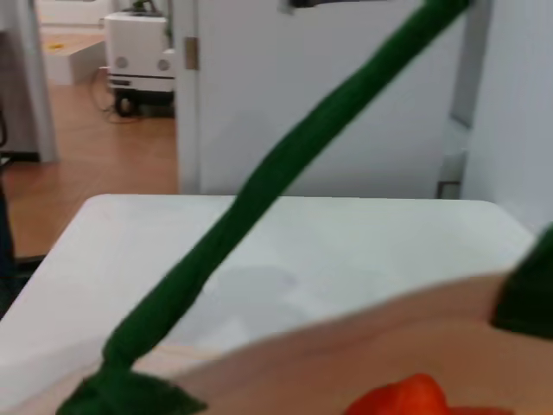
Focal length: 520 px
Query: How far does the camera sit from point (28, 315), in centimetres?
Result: 45.4 centimetres
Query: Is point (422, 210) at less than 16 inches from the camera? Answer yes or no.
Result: no
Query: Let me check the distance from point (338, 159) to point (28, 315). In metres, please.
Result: 0.441 metres
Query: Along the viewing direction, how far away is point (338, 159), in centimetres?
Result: 73.7 centimetres
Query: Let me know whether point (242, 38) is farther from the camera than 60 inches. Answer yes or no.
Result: no
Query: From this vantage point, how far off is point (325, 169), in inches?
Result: 29.2 inches
